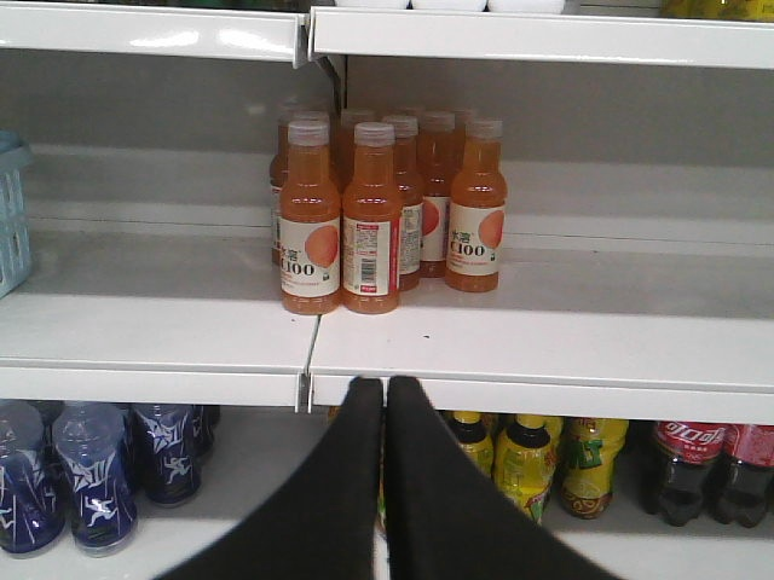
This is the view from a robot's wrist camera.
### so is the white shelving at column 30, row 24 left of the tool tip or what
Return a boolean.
True

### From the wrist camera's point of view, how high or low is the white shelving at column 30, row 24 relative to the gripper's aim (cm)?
Up 8.1cm.

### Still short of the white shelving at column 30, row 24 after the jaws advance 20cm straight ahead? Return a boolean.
True

